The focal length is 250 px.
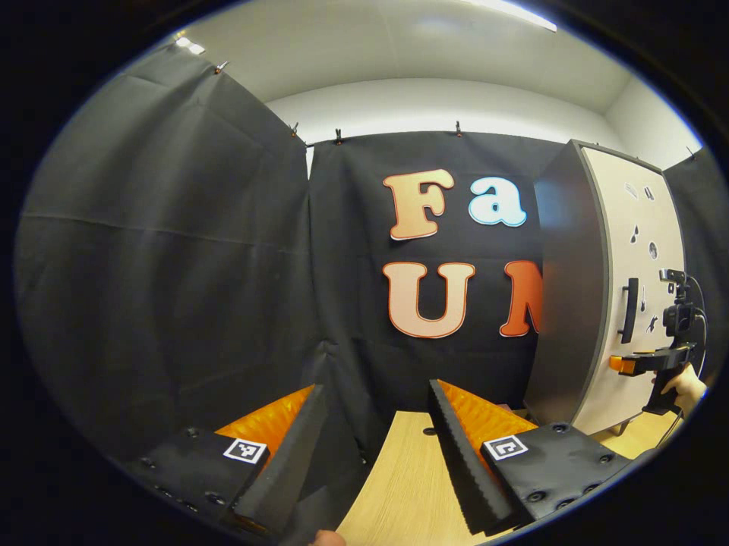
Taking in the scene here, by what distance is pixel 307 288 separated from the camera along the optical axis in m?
0.90

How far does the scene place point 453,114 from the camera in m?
0.95

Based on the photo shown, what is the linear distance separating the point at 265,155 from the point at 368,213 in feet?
1.61

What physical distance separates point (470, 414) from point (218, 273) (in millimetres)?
613

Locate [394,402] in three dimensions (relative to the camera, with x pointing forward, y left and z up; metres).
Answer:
(0.921, -0.126, -0.645)

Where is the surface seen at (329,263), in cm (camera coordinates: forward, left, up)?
(96.5, 13.9, 4.3)

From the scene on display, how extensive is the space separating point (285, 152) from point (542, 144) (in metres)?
1.21

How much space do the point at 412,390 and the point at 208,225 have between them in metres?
0.98

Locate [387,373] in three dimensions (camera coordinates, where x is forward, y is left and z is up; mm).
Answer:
(926, -93, -474)

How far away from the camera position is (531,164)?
806 millimetres

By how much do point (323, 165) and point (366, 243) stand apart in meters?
0.48

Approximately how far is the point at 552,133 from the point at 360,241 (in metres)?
1.27

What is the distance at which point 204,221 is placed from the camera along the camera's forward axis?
19.71 inches

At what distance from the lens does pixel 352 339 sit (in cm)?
97.6

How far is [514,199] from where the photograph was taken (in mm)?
815

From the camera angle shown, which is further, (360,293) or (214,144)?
(360,293)

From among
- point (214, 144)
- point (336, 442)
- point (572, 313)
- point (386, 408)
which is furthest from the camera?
point (386, 408)

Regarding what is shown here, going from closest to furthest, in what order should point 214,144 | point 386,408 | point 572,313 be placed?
point 572,313
point 214,144
point 386,408

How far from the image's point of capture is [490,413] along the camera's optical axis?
89 millimetres

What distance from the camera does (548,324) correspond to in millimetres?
566

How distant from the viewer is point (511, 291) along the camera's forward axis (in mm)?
773

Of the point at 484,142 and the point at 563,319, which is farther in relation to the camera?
the point at 484,142

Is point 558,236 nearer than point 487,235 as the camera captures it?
Yes
